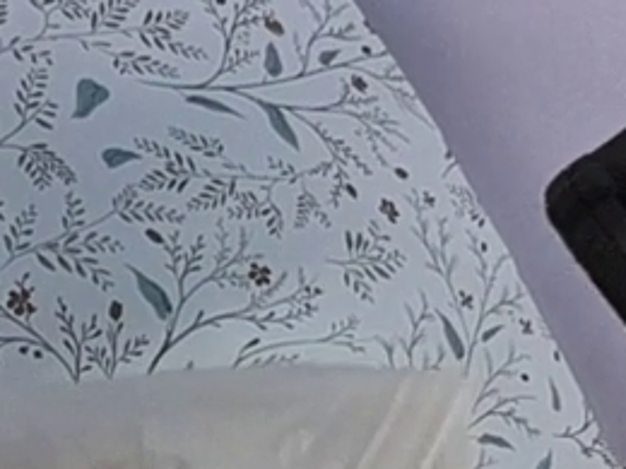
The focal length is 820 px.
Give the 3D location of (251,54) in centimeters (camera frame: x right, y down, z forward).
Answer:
(-3.9, -11.8, 52.9)

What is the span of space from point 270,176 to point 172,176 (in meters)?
0.07

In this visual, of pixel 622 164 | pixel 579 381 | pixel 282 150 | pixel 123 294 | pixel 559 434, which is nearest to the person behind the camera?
pixel 622 164

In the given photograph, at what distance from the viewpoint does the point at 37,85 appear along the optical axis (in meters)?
0.41

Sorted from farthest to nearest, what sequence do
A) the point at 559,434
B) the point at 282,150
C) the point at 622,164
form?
the point at 559,434 → the point at 282,150 → the point at 622,164

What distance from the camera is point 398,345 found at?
1.586 ft

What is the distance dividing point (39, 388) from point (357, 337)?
193 mm

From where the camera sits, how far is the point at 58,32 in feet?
1.44

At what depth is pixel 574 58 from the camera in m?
0.58

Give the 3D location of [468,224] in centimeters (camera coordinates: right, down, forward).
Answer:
(11.2, -0.8, 58.6)

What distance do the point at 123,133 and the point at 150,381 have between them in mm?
140

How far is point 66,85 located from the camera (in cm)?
42.3

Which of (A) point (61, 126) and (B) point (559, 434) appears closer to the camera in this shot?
(A) point (61, 126)

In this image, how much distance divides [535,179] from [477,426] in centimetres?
22.1

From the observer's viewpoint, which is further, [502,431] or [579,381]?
[579,381]

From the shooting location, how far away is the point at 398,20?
2.206 feet

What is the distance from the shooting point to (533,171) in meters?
0.63

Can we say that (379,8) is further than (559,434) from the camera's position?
Yes

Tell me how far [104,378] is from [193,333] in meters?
0.06

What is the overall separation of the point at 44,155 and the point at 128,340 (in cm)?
10.4

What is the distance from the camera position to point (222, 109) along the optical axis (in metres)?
0.49

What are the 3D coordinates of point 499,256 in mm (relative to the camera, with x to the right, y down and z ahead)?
(137, 14, 593)

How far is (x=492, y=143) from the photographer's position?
25.37 inches
